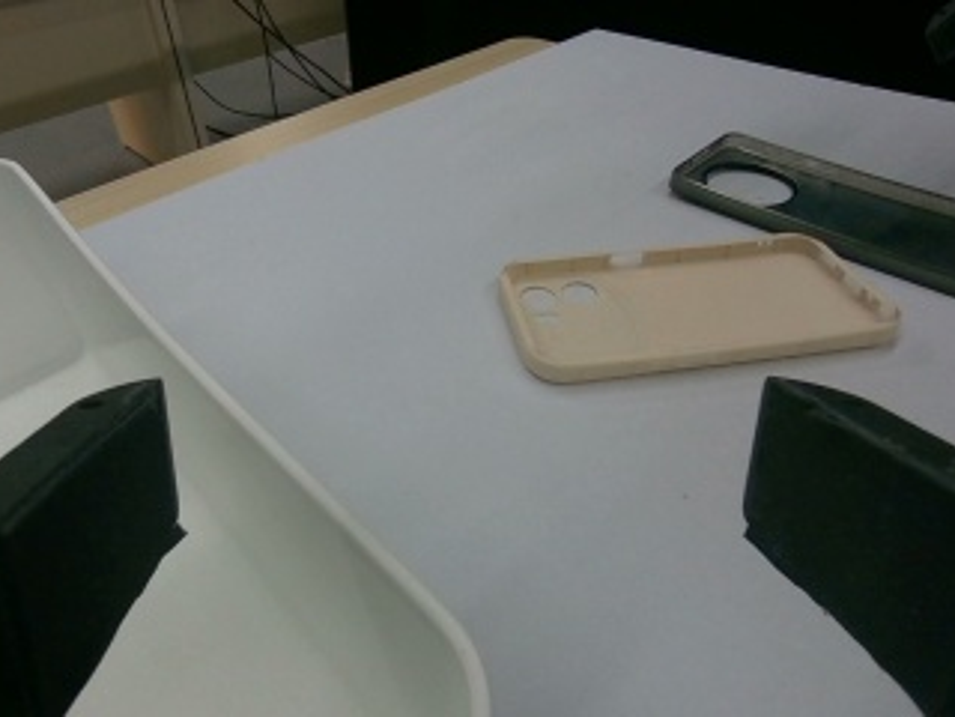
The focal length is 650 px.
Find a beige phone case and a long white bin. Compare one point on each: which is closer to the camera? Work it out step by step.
Beige phone case: pixel (714, 306), depth ~ 31.2 cm
Long white bin: pixel (285, 622), depth ~ 20.2 cm
Comparison: 20.2 < 31.2
Closer to the camera: long white bin
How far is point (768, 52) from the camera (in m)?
0.968
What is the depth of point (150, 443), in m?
0.082
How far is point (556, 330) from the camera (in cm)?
30.3
